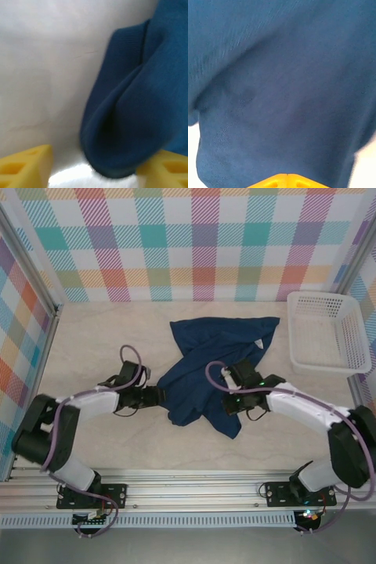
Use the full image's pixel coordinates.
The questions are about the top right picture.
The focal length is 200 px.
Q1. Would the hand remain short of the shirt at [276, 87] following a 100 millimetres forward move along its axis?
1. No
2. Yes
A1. 1

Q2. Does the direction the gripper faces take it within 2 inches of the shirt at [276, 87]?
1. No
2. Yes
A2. 2

